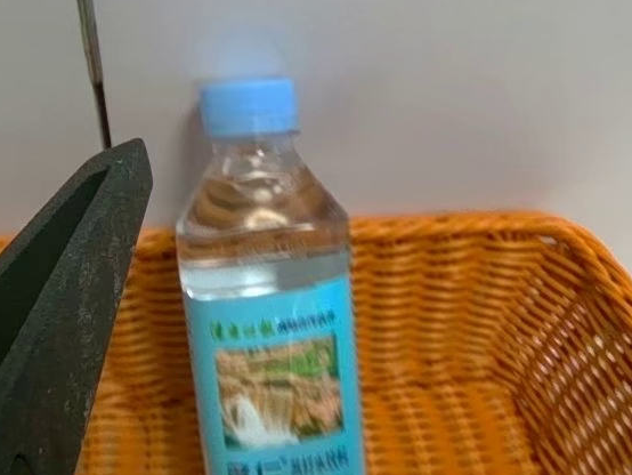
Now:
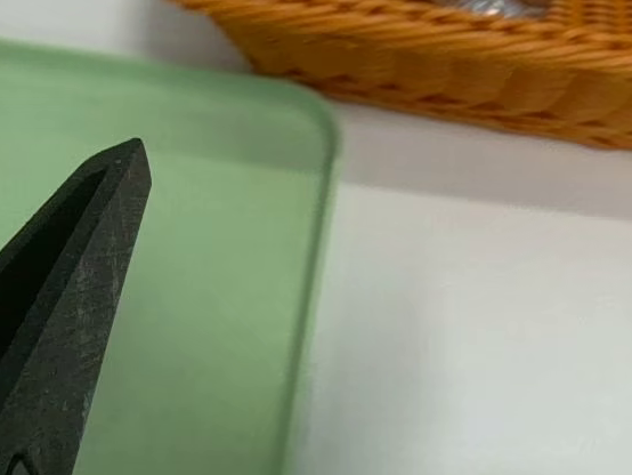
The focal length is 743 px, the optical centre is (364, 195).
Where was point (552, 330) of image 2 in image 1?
out of view
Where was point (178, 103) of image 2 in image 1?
out of view
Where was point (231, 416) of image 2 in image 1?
out of view
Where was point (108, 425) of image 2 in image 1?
out of view
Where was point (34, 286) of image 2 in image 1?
on the gripper
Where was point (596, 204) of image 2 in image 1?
out of view
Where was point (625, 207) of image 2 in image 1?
out of view
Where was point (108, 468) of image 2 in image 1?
out of view
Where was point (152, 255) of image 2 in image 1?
out of view
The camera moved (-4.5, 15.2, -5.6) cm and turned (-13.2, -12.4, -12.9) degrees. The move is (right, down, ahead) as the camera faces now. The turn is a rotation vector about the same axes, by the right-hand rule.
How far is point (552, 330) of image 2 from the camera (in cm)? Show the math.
In image 1: out of view, so can't triangulate
Estimated depth ≈ 29.6 cm
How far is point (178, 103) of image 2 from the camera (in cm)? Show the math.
In image 1: out of view, so can't triangulate
Estimated depth ≈ 34.1 cm
